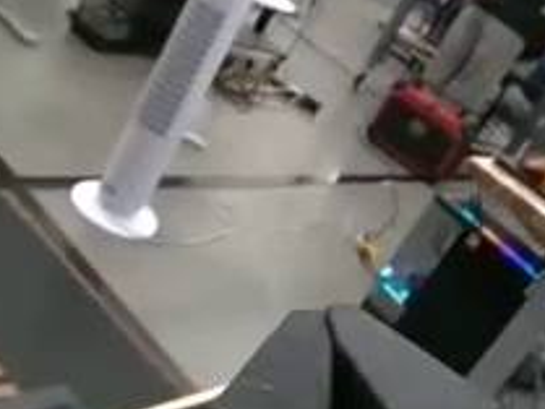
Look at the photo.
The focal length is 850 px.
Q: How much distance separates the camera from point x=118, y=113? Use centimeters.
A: It's about 338.0 cm away.
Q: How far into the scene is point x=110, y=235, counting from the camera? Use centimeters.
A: Roughly 259.8 cm from the viewpoint.
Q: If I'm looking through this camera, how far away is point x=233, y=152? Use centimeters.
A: 366.6 cm, roughly.
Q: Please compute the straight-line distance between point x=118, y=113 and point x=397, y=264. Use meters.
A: Roughly 1.260 m.
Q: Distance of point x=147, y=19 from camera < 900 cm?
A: yes
